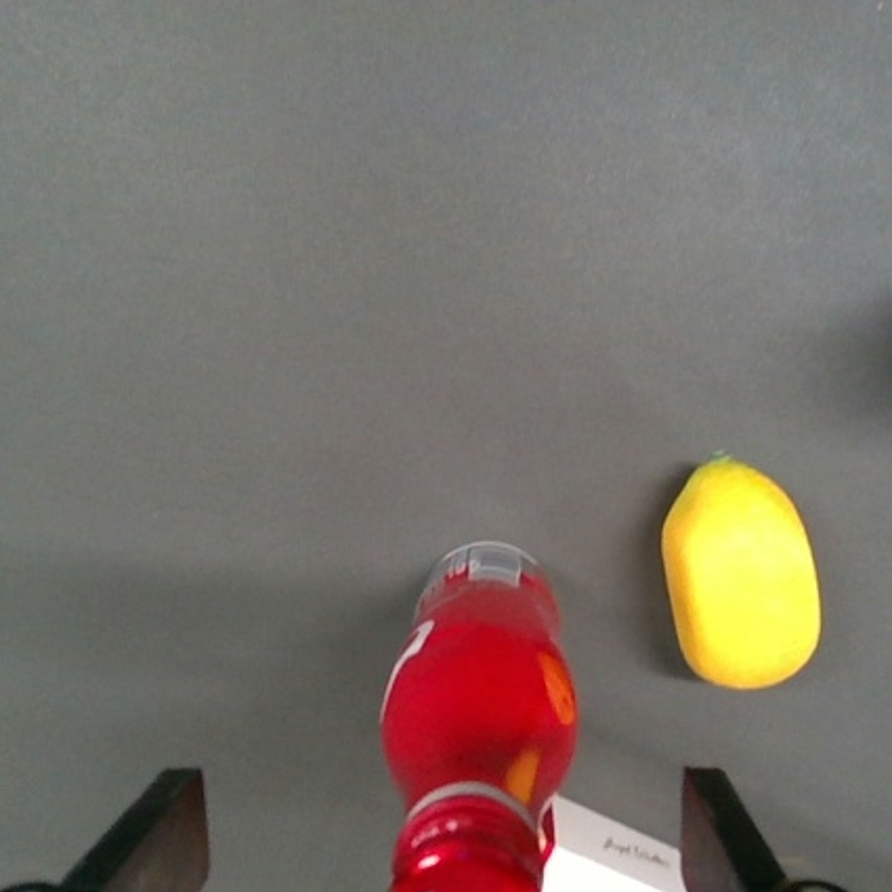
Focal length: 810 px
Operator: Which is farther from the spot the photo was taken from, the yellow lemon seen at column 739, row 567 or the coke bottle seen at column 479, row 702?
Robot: The yellow lemon
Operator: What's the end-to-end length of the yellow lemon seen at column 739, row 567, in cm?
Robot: About 8.1 centimetres
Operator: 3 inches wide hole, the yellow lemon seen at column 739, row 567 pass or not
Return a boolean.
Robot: True
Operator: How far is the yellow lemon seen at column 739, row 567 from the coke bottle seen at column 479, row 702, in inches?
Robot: About 4.8 inches
